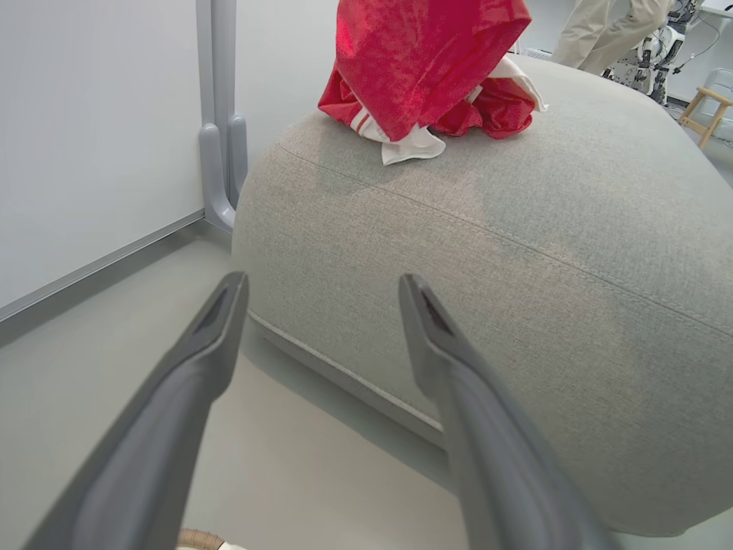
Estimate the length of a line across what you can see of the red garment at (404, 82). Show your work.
Real span ~ 19.2 cm
Edge pixels: (328, 82), (530, 82)
Apparent span = 530 - 328 = 202 px
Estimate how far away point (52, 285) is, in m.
0.530
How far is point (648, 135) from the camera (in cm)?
47.3
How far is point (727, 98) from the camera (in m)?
1.450
